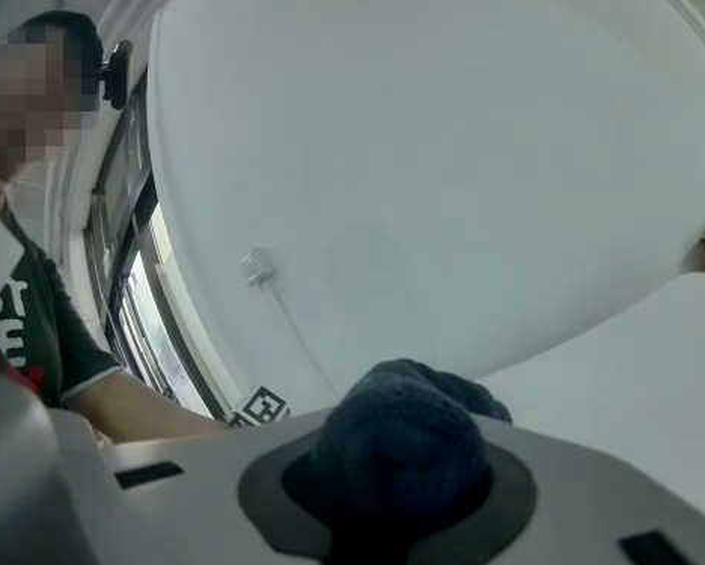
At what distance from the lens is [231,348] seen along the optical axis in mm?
773

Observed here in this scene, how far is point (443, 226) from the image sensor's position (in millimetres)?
458

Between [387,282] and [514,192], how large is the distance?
1.141 feet

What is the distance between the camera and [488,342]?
0.445 meters

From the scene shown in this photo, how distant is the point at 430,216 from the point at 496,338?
1.036 feet

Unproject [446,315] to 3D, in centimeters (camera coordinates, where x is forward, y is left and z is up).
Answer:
(47.9, -21.1, -7.5)

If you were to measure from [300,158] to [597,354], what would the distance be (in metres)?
0.762

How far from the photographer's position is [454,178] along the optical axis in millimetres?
434

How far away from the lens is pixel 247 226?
2.257ft

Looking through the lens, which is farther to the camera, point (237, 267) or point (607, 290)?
point (237, 267)

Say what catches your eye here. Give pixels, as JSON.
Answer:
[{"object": "bunched dark blue cloth", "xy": [408, 431]}]

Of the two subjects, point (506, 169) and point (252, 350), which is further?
point (252, 350)

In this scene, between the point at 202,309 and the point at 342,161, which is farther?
the point at 202,309

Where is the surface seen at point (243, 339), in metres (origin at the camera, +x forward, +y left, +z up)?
(0.751, 0.376, -0.190)

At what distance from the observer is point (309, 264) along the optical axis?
610mm

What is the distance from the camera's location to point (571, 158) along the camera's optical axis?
0.316m

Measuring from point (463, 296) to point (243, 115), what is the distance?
34.69 inches

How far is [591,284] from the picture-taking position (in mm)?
331
